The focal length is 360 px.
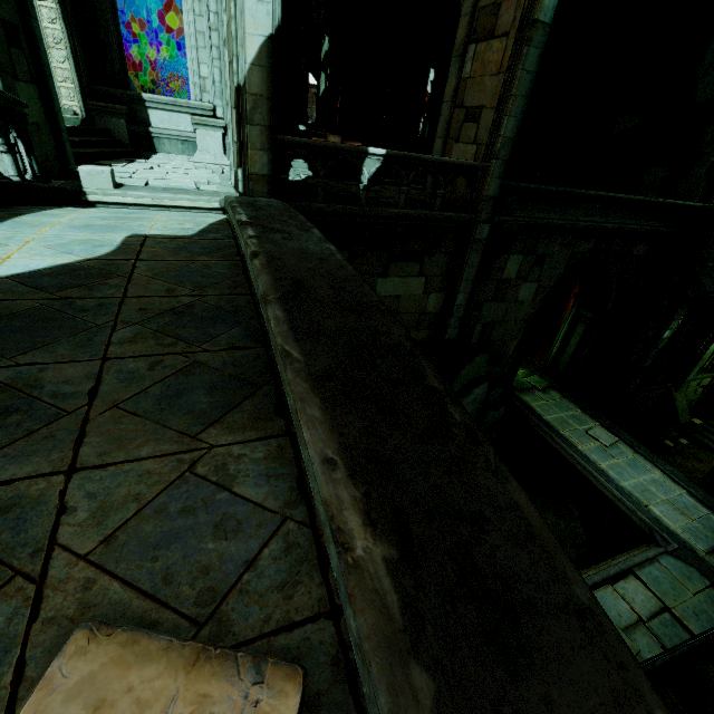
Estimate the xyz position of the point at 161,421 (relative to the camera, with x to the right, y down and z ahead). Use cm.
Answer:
(-96, 31, 175)

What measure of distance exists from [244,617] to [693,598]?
1197 cm

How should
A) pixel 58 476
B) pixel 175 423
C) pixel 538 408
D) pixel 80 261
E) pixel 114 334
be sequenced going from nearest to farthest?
1. pixel 58 476
2. pixel 175 423
3. pixel 114 334
4. pixel 80 261
5. pixel 538 408

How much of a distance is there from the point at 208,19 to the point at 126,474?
13391 mm

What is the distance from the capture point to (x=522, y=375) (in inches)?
637

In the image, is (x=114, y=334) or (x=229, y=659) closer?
(x=229, y=659)

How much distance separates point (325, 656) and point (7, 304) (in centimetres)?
282

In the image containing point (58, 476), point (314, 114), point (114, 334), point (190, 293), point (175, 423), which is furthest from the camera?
point (314, 114)

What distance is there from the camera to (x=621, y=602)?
8.16 metres

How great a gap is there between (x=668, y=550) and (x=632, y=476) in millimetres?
2678

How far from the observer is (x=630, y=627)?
7.77m

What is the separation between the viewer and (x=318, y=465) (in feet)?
4.42

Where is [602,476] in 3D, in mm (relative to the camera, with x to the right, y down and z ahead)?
(7800, 3803, 11320)

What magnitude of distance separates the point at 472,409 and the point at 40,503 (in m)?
11.3

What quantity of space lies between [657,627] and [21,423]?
11590mm

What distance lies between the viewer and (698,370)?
1884 centimetres

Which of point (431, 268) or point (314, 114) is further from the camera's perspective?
point (314, 114)

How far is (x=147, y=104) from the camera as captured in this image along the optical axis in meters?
10.3

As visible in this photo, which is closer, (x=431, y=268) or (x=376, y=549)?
(x=376, y=549)

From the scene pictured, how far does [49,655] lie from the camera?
41.6 inches

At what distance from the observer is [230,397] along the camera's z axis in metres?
1.95

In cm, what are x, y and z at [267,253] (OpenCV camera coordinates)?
(-72, -82, 285)

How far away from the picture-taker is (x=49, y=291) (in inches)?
100.0
